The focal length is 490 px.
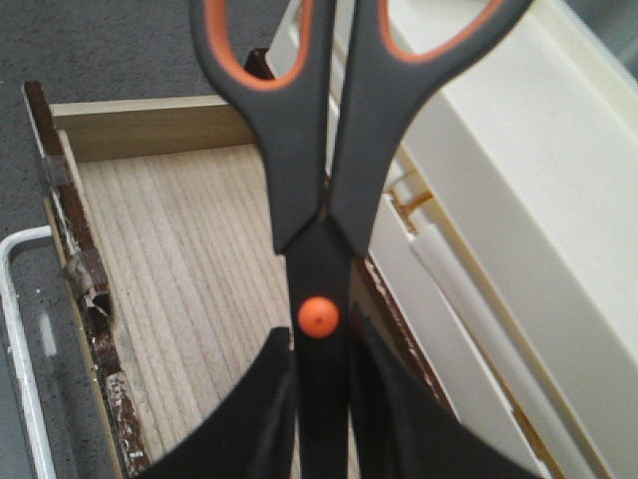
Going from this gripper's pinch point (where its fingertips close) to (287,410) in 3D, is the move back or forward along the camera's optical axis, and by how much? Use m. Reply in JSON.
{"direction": "back", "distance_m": 0.028}

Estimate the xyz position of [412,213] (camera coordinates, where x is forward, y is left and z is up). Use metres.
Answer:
(0.274, -0.054, 0.008)

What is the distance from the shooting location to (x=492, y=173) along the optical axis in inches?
8.89

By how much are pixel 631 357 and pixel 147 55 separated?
0.557 metres

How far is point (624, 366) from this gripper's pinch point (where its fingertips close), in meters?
0.136

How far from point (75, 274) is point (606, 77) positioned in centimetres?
39.2

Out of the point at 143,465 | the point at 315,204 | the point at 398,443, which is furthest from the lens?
the point at 143,465

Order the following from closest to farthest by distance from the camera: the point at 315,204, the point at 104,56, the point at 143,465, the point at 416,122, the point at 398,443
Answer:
the point at 398,443, the point at 315,204, the point at 143,465, the point at 416,122, the point at 104,56

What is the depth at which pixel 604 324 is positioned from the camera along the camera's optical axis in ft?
0.633

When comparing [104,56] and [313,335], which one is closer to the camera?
[313,335]

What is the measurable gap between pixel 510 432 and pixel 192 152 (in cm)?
29.1

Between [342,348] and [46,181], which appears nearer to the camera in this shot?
[342,348]

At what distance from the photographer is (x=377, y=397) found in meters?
0.084

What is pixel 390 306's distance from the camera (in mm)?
285

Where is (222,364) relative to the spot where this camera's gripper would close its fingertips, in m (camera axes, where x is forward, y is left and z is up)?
(0.194, 0.062, -0.054)

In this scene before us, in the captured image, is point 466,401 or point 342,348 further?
point 466,401

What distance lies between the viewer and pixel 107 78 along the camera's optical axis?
0.532 metres

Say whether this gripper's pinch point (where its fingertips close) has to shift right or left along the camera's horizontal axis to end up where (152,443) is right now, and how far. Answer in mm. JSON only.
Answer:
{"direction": "left", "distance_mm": 81}

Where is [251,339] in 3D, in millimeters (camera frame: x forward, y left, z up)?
(327, 43, -74)

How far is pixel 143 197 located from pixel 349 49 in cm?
28.5

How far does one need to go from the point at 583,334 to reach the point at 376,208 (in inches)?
5.72

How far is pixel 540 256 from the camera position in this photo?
211mm

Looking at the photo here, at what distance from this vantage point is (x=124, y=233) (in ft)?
1.078

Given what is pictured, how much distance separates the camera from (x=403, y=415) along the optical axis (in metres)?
0.076

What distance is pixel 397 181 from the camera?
0.277m

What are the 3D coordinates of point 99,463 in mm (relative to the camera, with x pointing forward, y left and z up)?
(249, 109, -118)
